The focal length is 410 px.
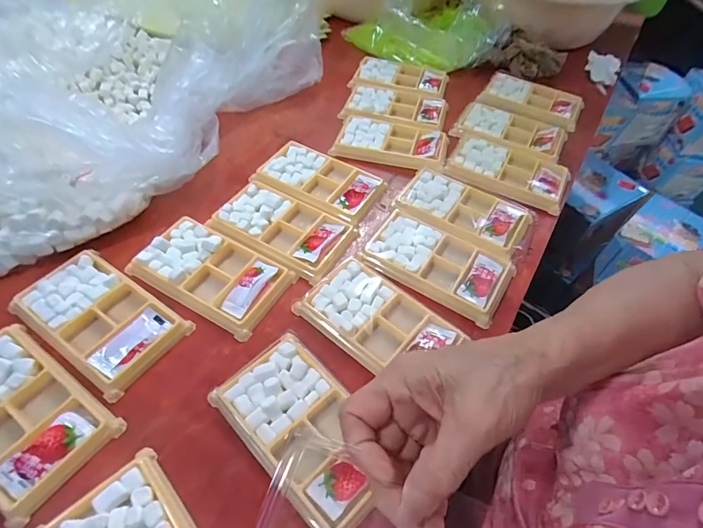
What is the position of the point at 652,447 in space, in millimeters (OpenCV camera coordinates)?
(189, 115, 260)

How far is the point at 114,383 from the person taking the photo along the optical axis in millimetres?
310

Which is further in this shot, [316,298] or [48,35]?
[48,35]

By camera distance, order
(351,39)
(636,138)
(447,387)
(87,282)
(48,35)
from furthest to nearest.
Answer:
(636,138), (351,39), (48,35), (87,282), (447,387)

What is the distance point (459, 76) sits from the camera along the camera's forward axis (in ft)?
2.064

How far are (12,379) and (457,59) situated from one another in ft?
2.071

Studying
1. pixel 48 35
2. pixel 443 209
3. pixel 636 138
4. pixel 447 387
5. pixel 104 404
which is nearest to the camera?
pixel 447 387

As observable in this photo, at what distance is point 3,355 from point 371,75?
526 mm

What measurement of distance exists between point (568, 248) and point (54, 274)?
2.544 ft

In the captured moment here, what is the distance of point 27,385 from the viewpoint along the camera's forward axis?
0.302 meters

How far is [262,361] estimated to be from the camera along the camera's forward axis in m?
0.325

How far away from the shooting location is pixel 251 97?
1.797 feet

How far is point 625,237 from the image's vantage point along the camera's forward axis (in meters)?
0.663

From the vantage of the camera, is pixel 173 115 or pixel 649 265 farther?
pixel 173 115

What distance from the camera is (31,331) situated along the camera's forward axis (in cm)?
33.7

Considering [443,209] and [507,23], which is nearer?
[443,209]

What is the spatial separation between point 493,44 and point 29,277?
646 mm

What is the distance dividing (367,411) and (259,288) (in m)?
0.180

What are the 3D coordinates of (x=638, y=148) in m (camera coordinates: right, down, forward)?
(0.736, -0.296, 1.060)

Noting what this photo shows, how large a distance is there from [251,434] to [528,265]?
299mm

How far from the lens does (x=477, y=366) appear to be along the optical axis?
8.42 inches

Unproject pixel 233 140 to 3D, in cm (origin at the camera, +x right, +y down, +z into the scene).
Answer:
(-14.2, -14.9, 50.0)

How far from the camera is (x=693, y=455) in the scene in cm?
23.9
